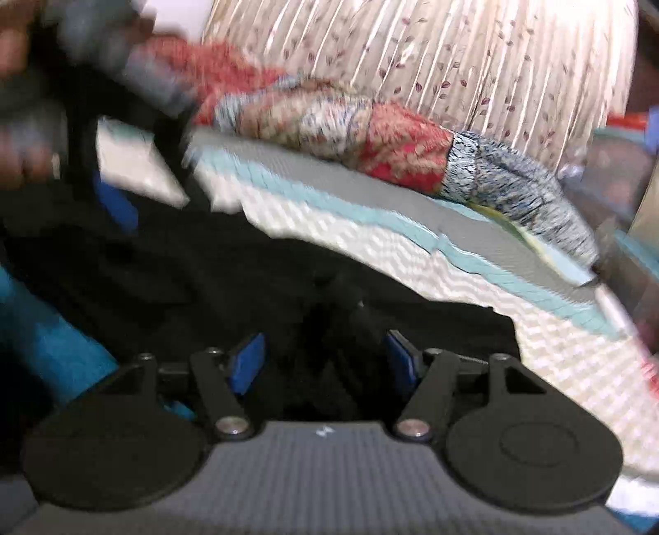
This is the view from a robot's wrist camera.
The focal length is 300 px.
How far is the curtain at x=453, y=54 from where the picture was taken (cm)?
~102.2 cm
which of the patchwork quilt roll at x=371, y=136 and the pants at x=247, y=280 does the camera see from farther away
the patchwork quilt roll
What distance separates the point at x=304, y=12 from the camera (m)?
~1.084 m
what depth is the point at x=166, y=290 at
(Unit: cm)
~23.3 cm
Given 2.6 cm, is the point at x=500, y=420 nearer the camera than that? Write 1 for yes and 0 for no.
0
